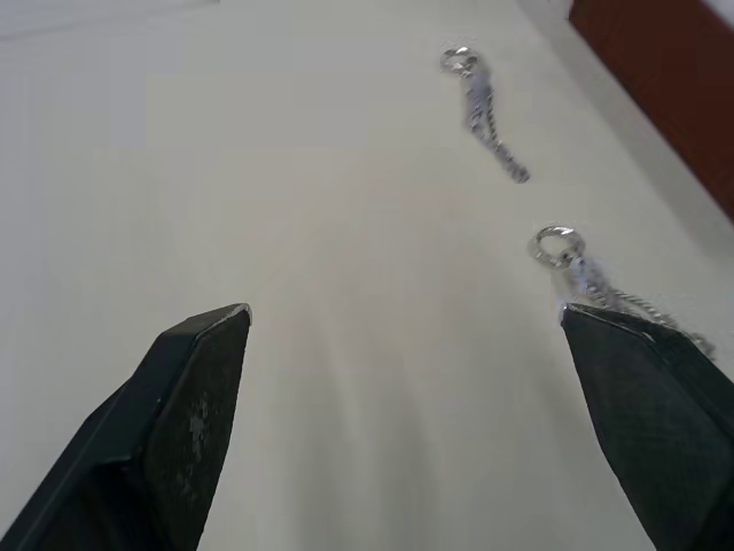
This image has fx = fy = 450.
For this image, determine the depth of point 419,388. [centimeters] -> 16
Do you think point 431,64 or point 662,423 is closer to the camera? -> point 662,423
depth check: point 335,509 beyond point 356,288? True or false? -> False.
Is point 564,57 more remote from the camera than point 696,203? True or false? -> True.
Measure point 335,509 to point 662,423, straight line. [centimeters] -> 10
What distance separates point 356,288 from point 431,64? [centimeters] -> 14
